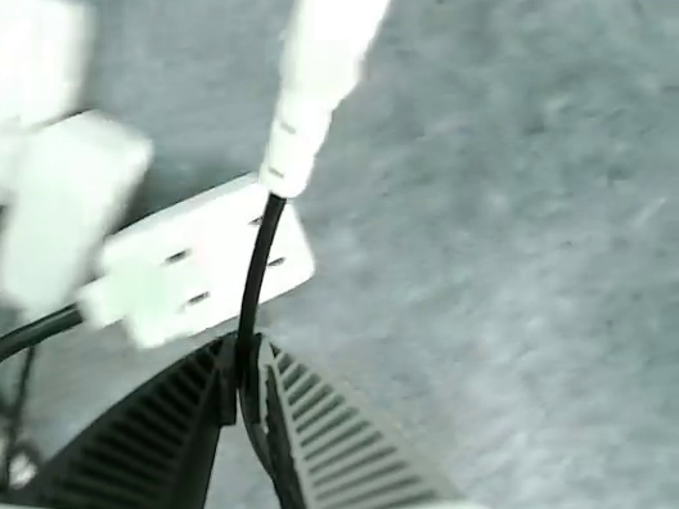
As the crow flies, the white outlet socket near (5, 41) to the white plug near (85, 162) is 3.0 cm.
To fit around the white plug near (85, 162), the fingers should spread 2.4 cm.
